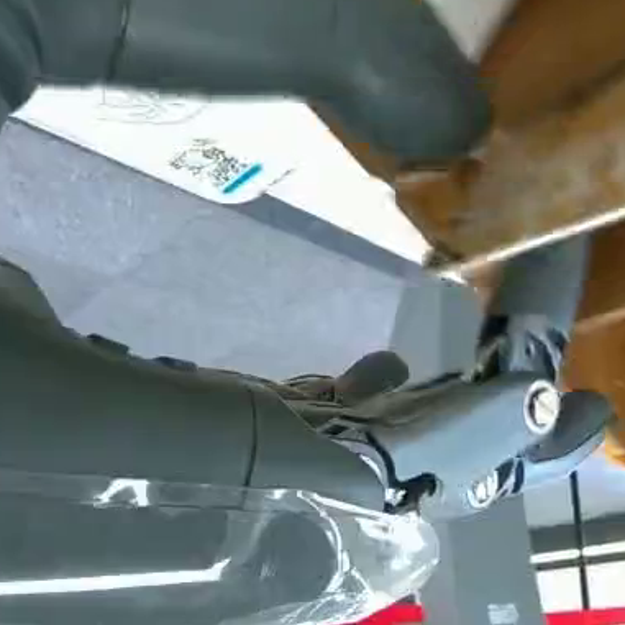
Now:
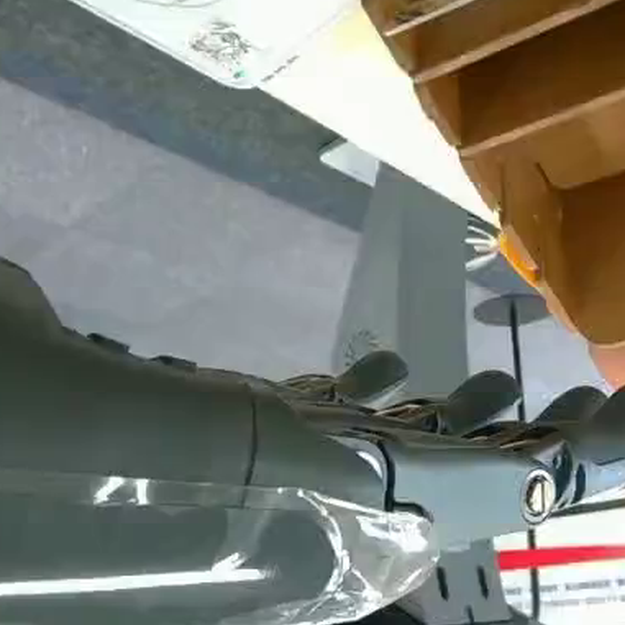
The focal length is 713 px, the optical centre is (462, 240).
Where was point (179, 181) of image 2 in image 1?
[223, 231]
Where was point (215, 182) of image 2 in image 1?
[258, 232]
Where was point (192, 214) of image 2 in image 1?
[236, 263]
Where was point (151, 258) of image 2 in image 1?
[197, 306]
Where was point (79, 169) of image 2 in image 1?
[125, 221]
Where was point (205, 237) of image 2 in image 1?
[249, 285]
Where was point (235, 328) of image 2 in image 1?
[280, 374]
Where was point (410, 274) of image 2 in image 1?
[452, 329]
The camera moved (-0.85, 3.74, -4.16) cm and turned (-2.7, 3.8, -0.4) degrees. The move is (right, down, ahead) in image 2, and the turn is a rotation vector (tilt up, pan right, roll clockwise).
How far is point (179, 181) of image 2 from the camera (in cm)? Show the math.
Match in image 1: (223, 231)
Lens distortion: small
With the camera's turn undone = (223, 231) rotated by (2.7, -3.8, 0.4) degrees = (169, 195)
Disparity in y = 195 − 181 = 14 px
Pixels from centre = 195 − 240 = -45 px
Depth = (focal length × move down − pixels from centre × move ahead) / disparity = (713 × 3.74 − (-45) × (-4.16)) / 14 = (2666.62 − 187.2) / 14 = 2479.42 / 14 = 177.1 cm
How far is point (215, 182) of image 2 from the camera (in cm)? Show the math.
Match in image 1: (258, 232)
Lens distortion: small
With the camera's turn undone = (258, 232) rotated by (2.7, -3.8, 0.4) degrees = (206, 196)
Disparity in y = 196 − 182 = 14 px
Pixels from centre = 196 − 240 = -44 px
Depth = (focal length × move down − pixels from centre × move ahead) / disparity = (713 × 3.74 − (-44) × (-4.16)) / 14 = (2666.62 − 183.04) / 14 = 2483.58 / 14 = 177.4 cm
